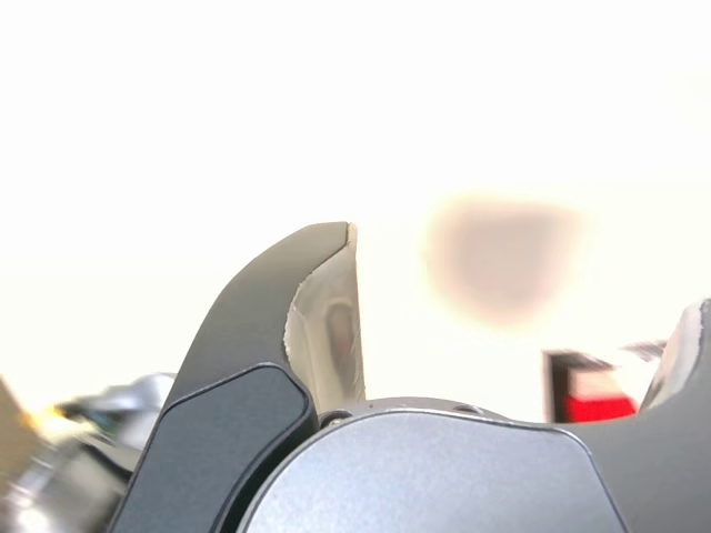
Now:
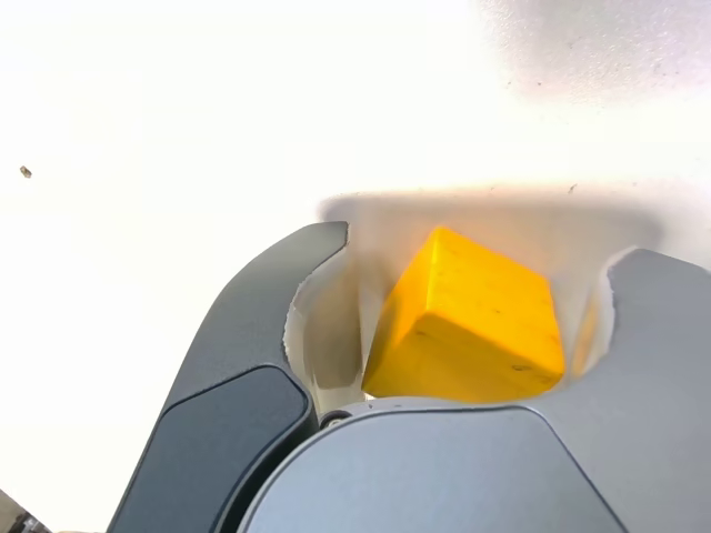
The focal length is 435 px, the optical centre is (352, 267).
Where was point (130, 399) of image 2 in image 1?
[127, 119]
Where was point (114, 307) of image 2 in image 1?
out of view
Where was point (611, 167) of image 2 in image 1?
out of view
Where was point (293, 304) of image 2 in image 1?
moved
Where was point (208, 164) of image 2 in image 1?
out of view
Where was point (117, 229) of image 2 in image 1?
out of view
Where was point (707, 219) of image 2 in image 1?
out of view
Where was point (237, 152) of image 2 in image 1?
out of view
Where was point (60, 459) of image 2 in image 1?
[49, 257]
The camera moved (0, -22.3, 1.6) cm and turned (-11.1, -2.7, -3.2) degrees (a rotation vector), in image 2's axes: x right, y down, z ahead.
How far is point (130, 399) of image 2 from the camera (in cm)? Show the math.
Same point in image 1: (127, 119)
Lens distortion: small
Without the rotation = (127, 119) rotated by (11.1, 2.7, 3.2) degrees = (144, 9)
Shift in y = 9 − 399 = -390 px
Pixels from centre = 9 − 267 = -258 px
Depth = (focal length × move down − pixels from centre × move ahead) ÷ shift = (435 × (-22.3) − (-258) × 1.6) ÷ (-390) = (-9700.5 − (-412.8)) ÷ (-390) = -9287.7 ÷ (-390) = 23.8 cm
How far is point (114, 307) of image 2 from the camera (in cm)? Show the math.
Same point in image 1: out of view, so can't triangulate
Depth by eye ≈ 19.0 cm
